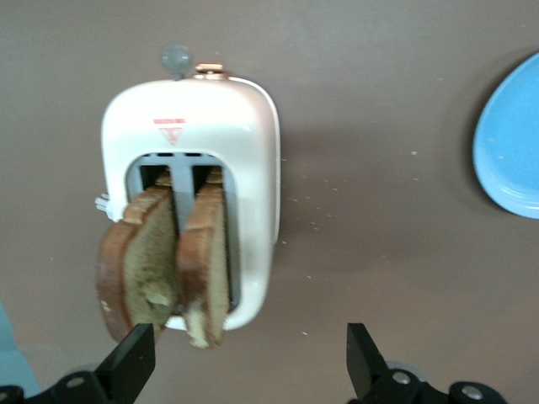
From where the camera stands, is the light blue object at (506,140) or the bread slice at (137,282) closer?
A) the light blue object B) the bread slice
B
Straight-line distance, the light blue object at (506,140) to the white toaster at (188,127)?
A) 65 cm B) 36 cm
B
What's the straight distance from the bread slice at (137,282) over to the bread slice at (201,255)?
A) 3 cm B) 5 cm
B
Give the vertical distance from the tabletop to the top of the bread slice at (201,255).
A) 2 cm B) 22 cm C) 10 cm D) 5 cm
B
